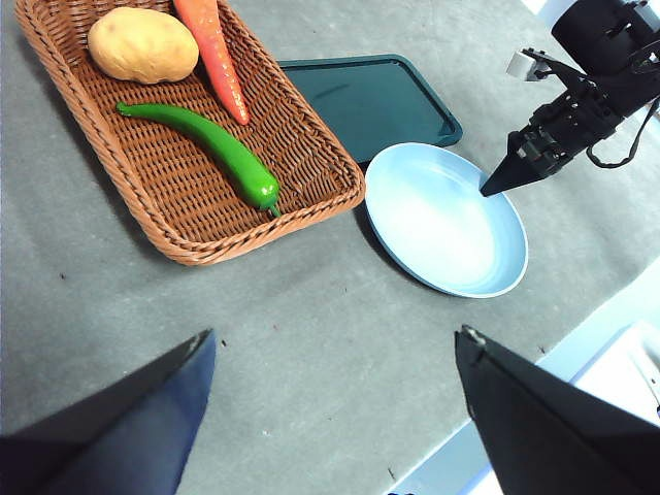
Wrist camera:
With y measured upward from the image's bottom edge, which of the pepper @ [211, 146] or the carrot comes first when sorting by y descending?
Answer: the carrot
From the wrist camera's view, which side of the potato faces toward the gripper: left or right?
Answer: right
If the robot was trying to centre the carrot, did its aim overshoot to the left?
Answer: no
